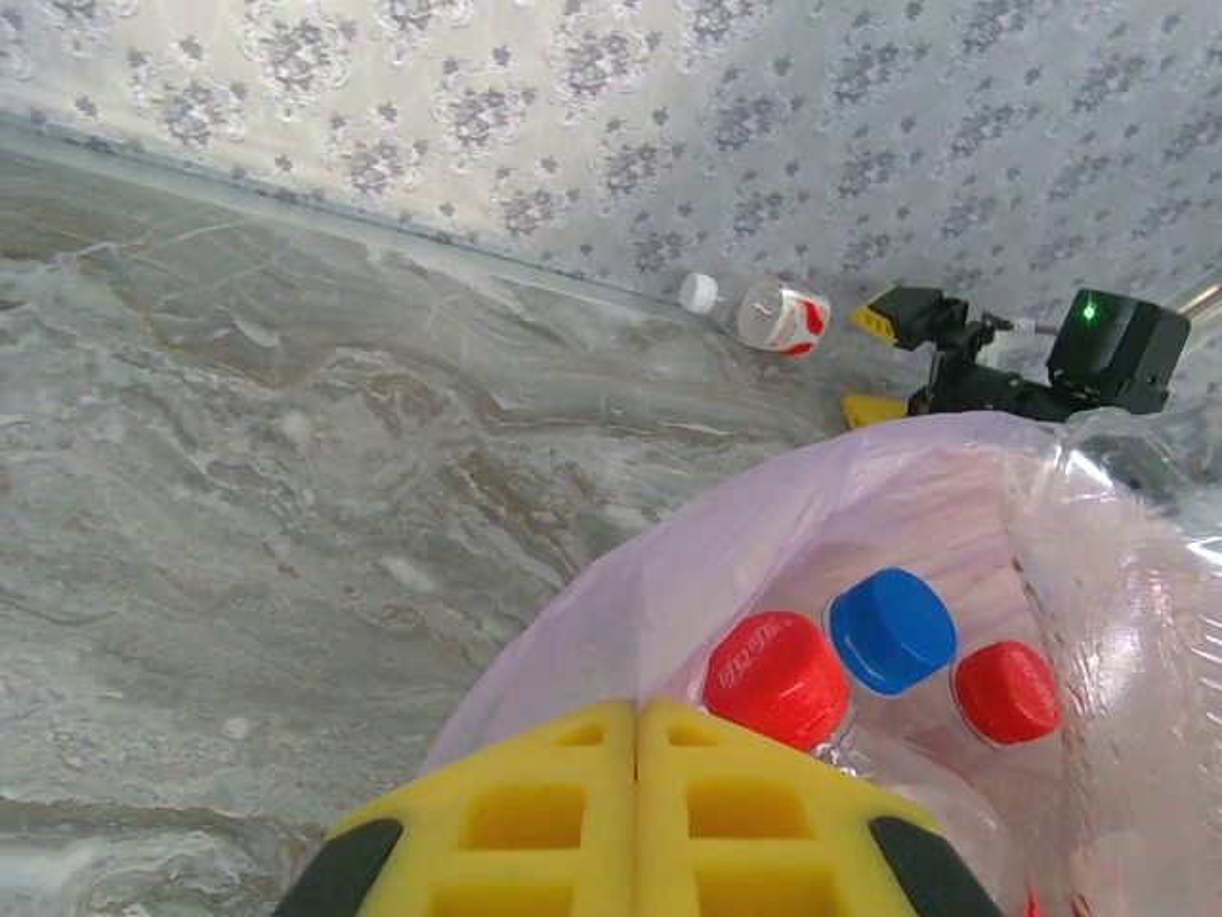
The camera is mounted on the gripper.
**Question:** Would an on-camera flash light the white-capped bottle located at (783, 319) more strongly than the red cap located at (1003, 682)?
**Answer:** no

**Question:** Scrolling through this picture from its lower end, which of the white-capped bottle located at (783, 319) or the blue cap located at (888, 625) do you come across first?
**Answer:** the blue cap

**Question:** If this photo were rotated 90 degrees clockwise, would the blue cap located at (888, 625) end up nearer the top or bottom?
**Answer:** bottom

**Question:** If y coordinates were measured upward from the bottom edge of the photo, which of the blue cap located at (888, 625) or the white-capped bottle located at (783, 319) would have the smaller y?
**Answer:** the blue cap

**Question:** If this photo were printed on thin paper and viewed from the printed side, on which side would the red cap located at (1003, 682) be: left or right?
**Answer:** right

